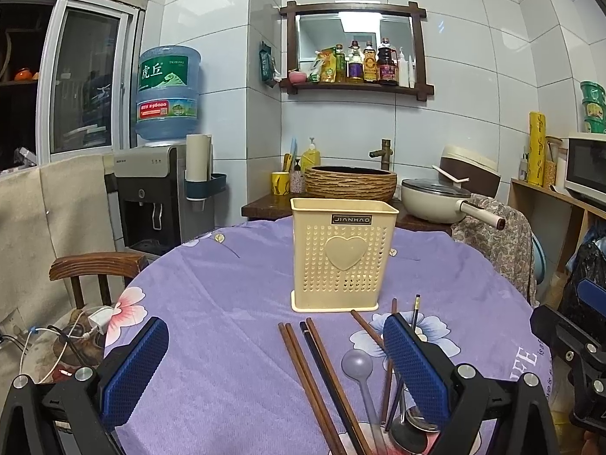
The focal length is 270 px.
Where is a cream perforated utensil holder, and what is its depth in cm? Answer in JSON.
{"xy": [341, 237], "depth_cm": 33.8}
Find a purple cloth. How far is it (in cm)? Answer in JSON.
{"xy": [223, 429], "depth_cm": 19.5}
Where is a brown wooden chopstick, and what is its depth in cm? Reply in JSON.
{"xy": [312, 392], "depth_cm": 23.6}
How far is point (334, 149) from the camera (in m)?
1.282
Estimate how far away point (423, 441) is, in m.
0.161
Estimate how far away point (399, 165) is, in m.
1.195
